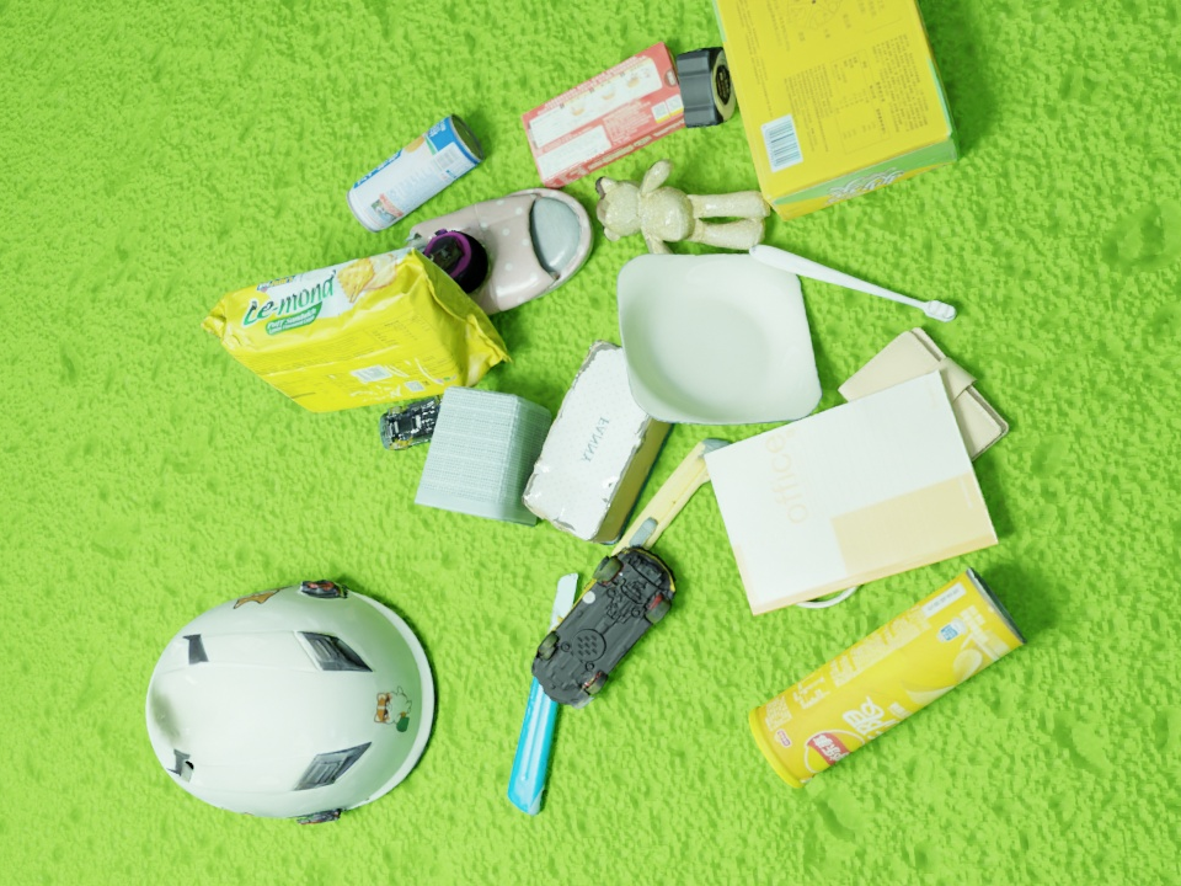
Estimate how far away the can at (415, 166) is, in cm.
110.1
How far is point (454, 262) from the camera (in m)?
0.999
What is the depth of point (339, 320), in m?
1.001
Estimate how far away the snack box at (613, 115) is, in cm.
104.2
